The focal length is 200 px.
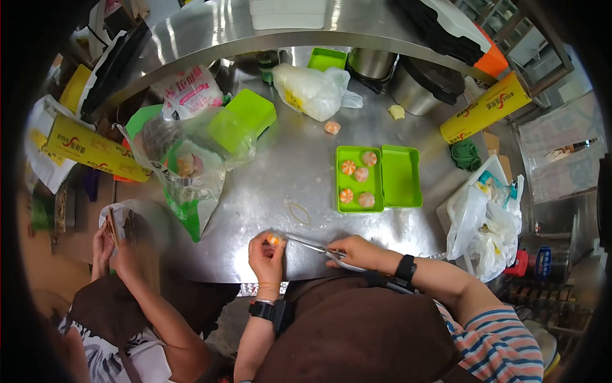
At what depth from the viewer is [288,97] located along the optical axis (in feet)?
1.52

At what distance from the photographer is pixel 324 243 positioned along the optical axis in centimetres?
48.0

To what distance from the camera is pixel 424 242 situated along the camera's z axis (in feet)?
1.64

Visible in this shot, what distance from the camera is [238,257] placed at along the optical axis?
46.4 cm

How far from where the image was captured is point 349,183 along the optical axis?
49.7 centimetres

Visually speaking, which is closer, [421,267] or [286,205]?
[421,267]

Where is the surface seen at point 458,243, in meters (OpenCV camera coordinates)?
(0.306, 0.088, 0.333)

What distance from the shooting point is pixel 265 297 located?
15.07 inches

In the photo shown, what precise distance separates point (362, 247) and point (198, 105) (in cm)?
56.2

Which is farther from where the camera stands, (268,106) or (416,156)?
(416,156)

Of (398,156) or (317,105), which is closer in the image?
(317,105)

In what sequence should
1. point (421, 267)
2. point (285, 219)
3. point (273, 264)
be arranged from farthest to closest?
point (285, 219) → point (273, 264) → point (421, 267)

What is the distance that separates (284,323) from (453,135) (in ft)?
2.32

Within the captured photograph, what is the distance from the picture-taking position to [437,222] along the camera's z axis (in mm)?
510

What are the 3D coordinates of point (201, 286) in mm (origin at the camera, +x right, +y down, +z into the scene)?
(-340, 249, 476)

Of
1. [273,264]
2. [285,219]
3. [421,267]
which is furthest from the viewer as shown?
[285,219]

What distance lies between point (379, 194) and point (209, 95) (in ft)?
1.80

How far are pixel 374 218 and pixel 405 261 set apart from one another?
0.572 ft

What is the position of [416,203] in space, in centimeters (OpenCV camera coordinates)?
(28.5, 0.2, 50.4)

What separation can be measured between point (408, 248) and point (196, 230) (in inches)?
22.59

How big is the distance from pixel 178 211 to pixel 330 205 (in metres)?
0.37

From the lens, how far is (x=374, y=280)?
317 millimetres

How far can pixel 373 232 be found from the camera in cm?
49.1
